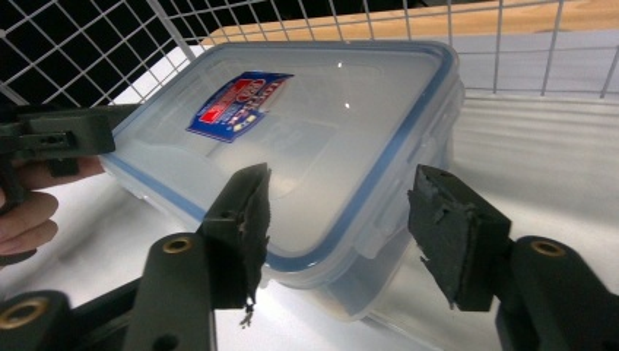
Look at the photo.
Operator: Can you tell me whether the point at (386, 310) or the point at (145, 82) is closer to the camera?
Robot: The point at (386, 310)
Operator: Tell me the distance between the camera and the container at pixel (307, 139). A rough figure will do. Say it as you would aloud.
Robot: One hundred forty-eight millimetres
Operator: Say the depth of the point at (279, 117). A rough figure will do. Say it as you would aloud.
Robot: One hundred seventy-one millimetres
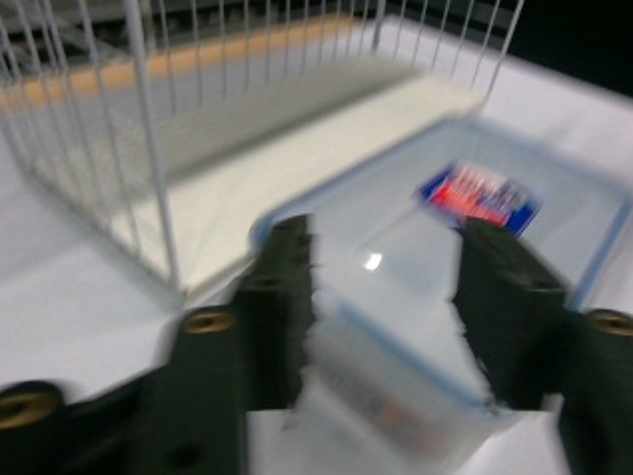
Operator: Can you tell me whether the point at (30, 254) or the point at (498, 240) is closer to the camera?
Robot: The point at (498, 240)
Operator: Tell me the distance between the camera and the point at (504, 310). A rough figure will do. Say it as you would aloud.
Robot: Seventy-eight millimetres
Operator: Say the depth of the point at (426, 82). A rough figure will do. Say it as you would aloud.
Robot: Four hundred sixty-eight millimetres
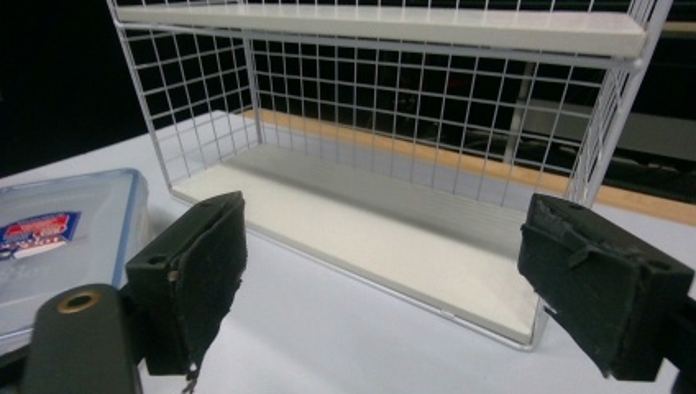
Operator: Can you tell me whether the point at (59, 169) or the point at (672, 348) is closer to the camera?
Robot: The point at (672, 348)
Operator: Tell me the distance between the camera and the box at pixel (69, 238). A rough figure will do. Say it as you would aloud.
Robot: Two hundred forty-one millimetres
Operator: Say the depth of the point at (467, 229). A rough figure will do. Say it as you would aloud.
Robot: Three hundred forty-three millimetres
